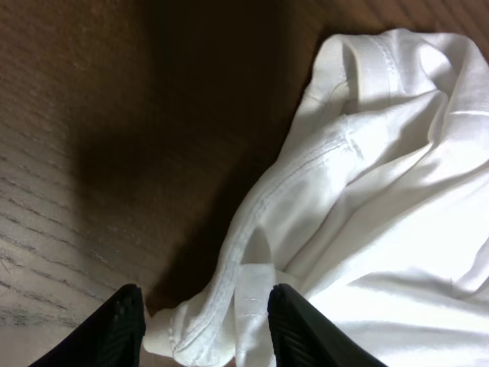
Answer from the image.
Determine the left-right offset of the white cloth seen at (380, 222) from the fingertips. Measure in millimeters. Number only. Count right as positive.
74
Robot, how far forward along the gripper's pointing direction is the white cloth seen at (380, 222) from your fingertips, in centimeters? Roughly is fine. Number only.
5
